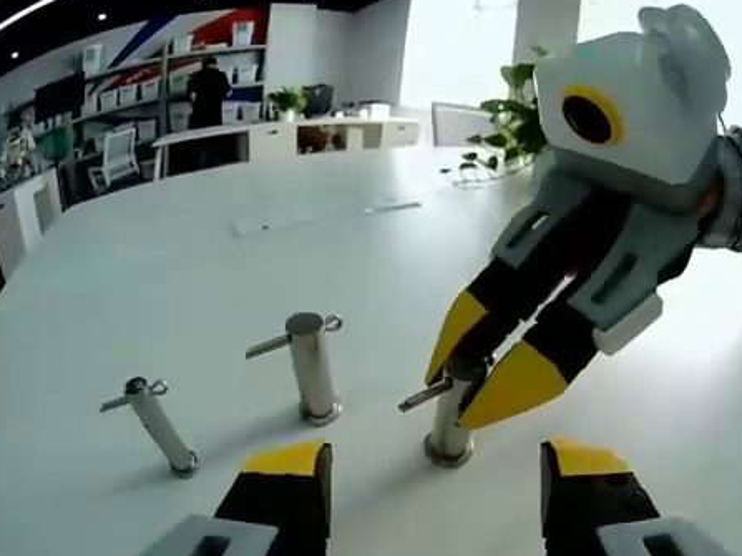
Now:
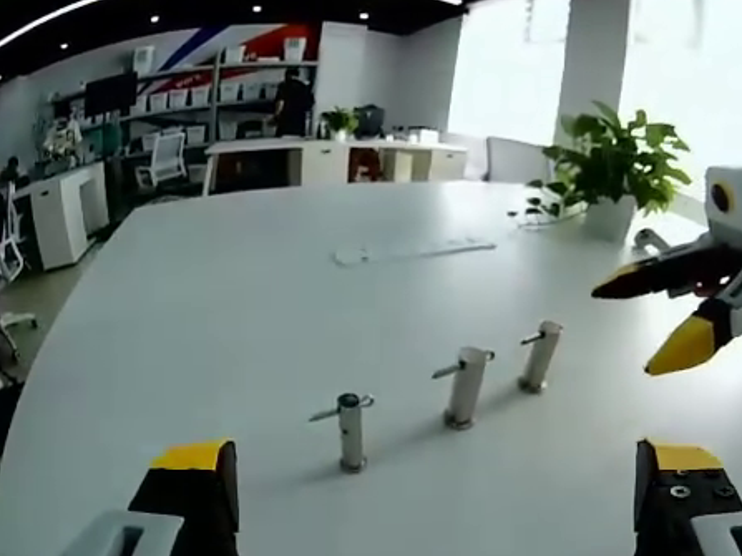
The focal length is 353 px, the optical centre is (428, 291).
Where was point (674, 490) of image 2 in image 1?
on the gripper
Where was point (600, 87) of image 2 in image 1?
[553, 49]
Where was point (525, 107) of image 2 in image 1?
[476, 72]
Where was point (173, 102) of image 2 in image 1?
[123, 98]
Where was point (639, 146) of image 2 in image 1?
hidden
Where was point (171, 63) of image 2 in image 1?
[120, 60]
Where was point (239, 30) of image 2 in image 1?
[187, 19]
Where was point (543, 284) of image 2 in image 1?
[468, 240]
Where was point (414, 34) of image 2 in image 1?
[363, 9]
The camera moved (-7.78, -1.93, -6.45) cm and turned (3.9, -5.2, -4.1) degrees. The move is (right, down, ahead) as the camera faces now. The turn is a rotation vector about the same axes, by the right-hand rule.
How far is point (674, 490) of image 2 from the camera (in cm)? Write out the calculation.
Match in image 1: it moves with the camera, so can't triangulate
Estimated depth ≈ 6.1 cm
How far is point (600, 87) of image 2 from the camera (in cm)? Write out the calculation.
Match in image 1: (553, 49)
Lens distortion: too large to triangulate
Estimated depth ≈ 226.3 cm
